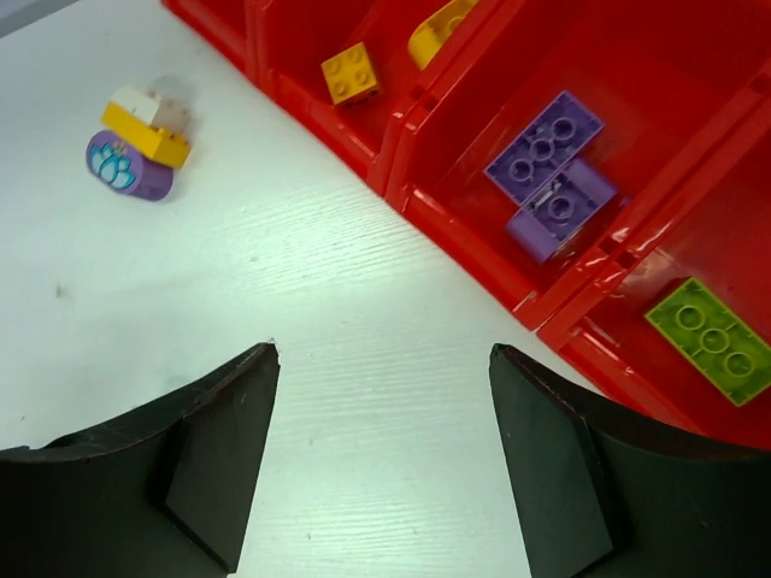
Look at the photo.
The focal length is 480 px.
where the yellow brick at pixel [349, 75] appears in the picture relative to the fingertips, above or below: above
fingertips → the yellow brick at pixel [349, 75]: 0.230 m
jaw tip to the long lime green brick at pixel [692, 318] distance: 0.192 m
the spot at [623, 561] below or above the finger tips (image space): below
